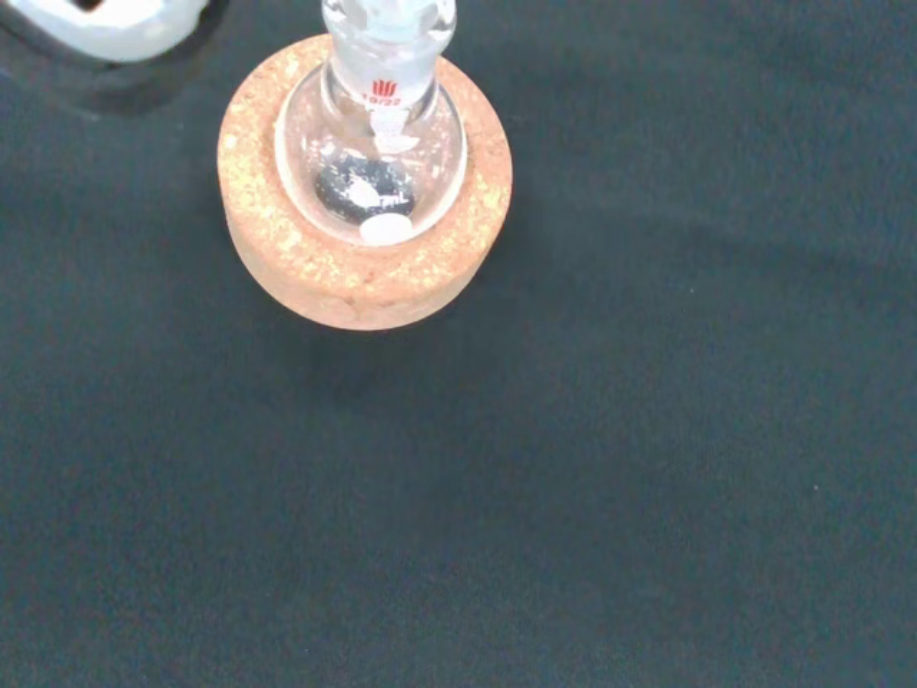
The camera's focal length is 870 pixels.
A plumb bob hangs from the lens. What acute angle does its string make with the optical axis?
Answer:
19°
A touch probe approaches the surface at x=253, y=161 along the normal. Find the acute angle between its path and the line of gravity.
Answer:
11°
